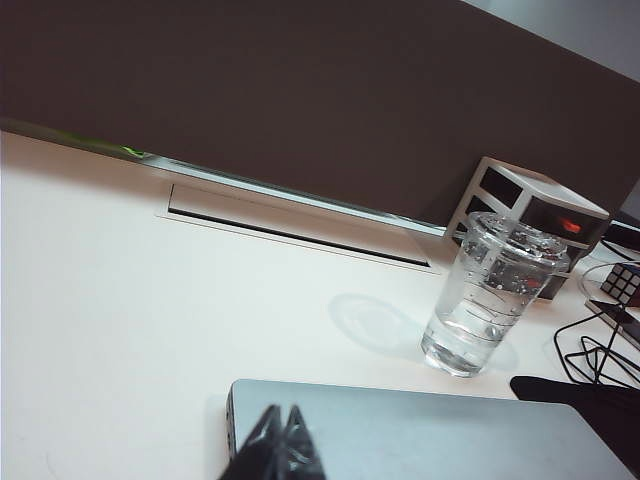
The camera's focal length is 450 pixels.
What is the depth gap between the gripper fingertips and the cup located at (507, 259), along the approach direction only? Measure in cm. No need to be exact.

26cm

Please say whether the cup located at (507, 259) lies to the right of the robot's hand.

yes

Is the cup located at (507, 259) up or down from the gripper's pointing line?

down

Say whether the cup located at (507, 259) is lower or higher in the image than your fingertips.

higher

